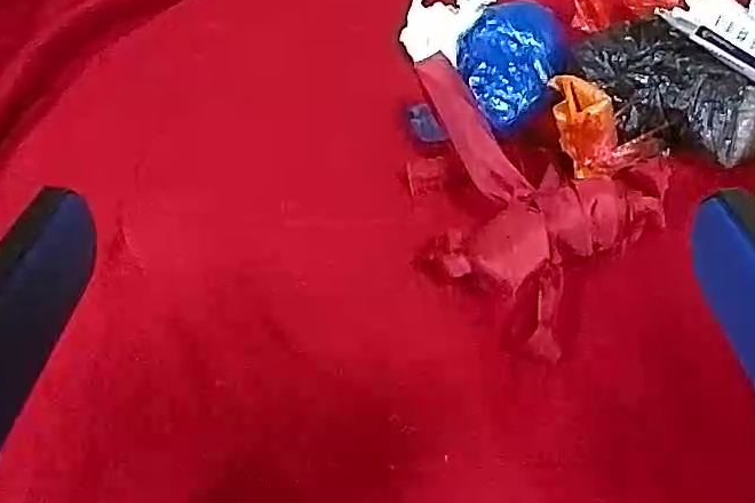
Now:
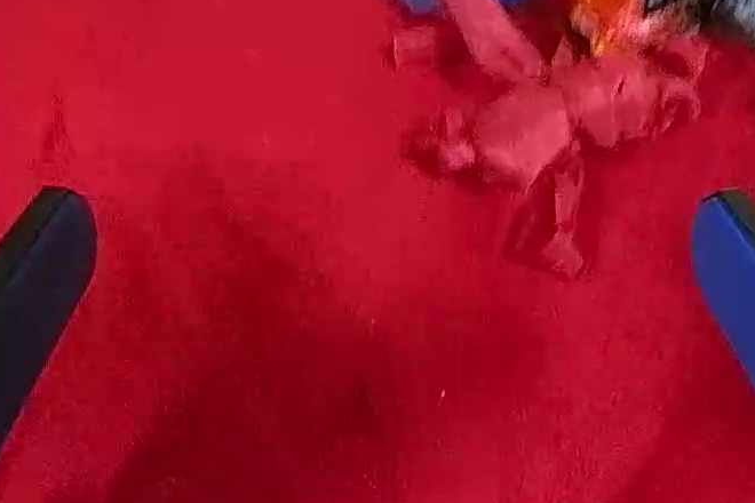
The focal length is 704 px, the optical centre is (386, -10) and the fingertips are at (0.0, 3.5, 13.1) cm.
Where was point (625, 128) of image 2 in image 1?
[598, 240]
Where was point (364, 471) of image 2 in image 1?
out of view
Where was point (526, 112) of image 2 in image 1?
[515, 229]
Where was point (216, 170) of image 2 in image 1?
[252, 274]
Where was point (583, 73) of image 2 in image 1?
[564, 195]
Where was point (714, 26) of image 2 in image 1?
[682, 148]
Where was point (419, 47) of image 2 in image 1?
[429, 174]
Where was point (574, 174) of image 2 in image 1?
[555, 280]
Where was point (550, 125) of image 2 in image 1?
[534, 240]
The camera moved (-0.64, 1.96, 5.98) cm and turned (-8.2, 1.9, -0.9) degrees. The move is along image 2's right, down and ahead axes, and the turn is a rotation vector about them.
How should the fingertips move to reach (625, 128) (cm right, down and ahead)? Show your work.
Same point in image 1: (598, 240)
Lens distortion: too large to triangulate
Estimated depth ≈ 26.9 cm
Right of the camera ≈ 9.6 cm
Down from the camera ≈ 5.6 cm
From the fingertips = (right, down, depth) - fingertips = (9.6, 5.6, 26.9) - (0.0, 3.5, 13.1) = (9.6, 2.1, 13.8) cm
Is that point where the fingertips would close? no
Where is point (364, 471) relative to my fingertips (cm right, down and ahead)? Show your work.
Same point in image 1: out of view, so can't triangulate
Estimated depth ≈ 20.1 cm
Right of the camera ≈ -0.8 cm
Down from the camera ≈ 16.6 cm
From the fingertips = (right, down, depth) - fingertips = (-0.8, 16.6, 20.1) - (0.0, 3.5, 13.1) = (-0.8, 13.1, 7.0) cm
Is that point where the fingertips would close? no
